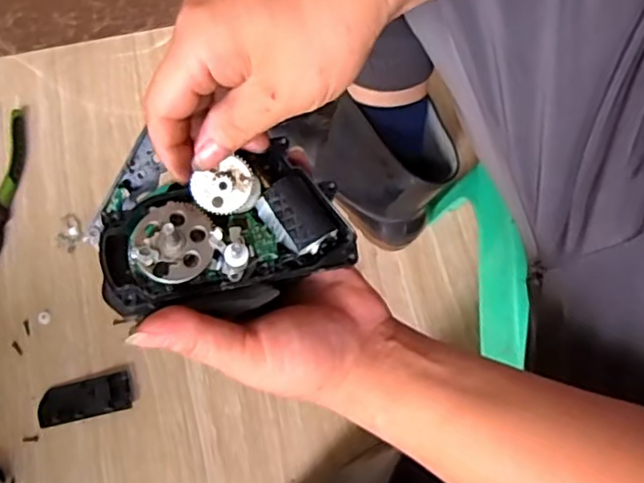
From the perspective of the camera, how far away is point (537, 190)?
0.390 metres

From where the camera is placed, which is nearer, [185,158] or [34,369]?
[185,158]

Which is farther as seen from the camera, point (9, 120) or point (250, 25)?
point (9, 120)

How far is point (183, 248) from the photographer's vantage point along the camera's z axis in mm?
304

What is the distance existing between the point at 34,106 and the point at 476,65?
556mm

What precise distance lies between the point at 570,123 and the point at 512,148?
36 millimetres

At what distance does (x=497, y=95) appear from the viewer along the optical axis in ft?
1.312

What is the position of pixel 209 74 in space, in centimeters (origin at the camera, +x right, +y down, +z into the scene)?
(-4.9, -7.3, 26.4)

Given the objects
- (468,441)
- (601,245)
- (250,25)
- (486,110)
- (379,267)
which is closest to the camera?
(250,25)

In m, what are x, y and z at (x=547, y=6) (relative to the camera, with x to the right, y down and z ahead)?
(0.135, -0.142, 0.385)

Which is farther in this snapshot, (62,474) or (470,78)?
(62,474)

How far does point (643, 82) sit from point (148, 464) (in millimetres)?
543

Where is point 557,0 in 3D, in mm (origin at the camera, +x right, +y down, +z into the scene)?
(140, -145, 383)

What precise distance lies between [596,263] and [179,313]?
0.730ft

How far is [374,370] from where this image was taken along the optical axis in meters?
0.301

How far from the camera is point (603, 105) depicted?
14.65 inches

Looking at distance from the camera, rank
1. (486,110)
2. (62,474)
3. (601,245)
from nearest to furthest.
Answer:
(601,245) → (486,110) → (62,474)

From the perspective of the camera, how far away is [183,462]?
2.053 feet

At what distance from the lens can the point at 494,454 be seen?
10.94 inches

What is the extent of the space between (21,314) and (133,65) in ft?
1.074

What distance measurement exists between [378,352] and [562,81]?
205 mm

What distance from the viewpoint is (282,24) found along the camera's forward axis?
25.3 centimetres

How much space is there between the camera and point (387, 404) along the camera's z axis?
298 millimetres
